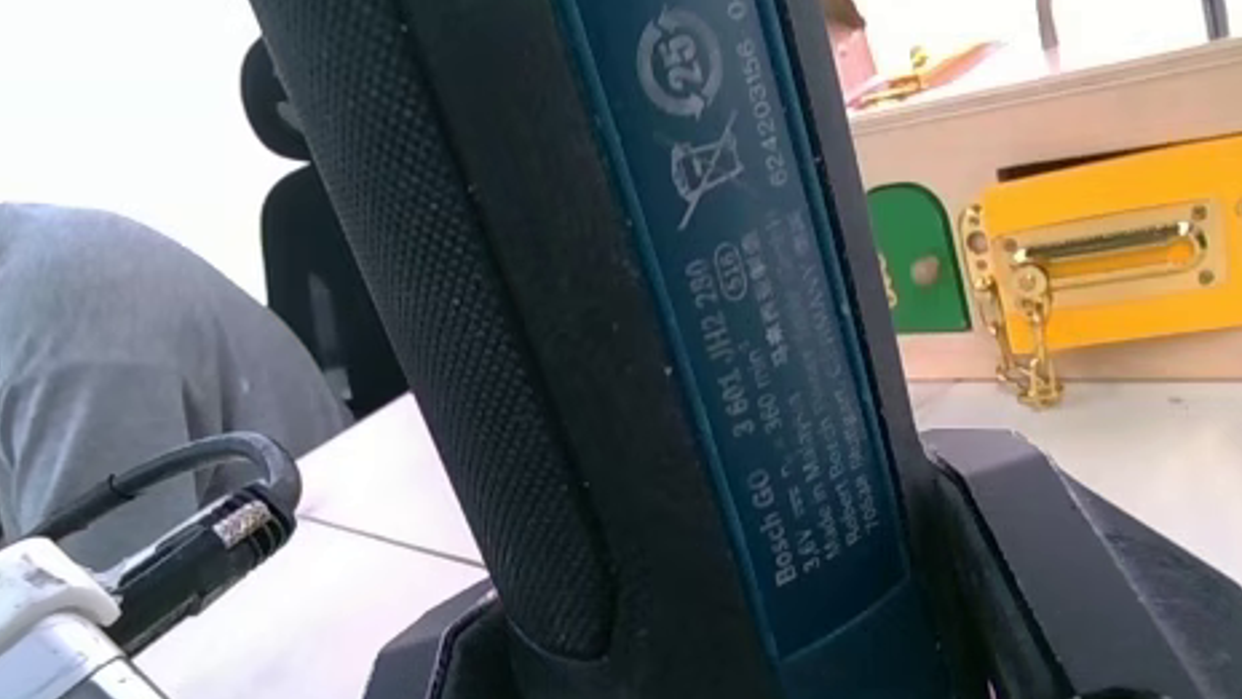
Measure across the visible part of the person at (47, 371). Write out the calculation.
Real span ~ 28.9 cm
Edges: (2, 532), (93, 210)
Span in the image = sqrt((93 - 2)**2 + (532 - 210)**2) = 335 px
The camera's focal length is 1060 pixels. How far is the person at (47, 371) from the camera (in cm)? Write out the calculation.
Distance = focal length * real span / span in the image = 1060 * 28.9 / 335 = 91.4 cm
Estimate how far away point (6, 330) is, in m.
0.842
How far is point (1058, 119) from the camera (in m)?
0.387
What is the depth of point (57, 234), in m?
0.867
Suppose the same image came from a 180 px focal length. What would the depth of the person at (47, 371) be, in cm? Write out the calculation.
Distance = focal length * real span / span in the image = 180 * 28.9 / 335 = 15.5 cm
